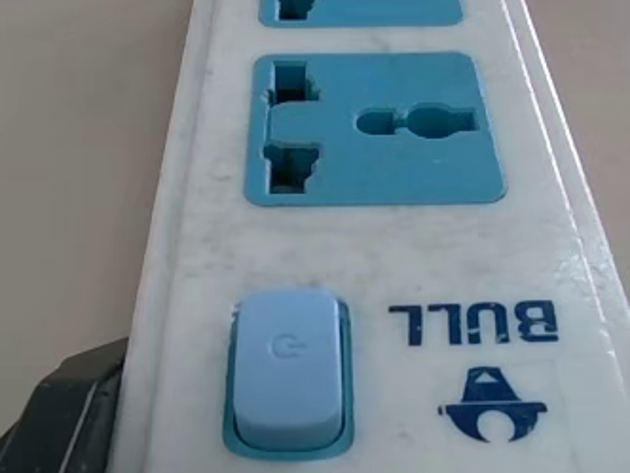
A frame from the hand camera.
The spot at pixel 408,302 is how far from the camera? 7.9 cm
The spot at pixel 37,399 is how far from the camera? 7.3 cm
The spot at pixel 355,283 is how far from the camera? 8.1 cm
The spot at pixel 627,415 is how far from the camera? 7.0 cm
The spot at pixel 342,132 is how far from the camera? 9.9 cm
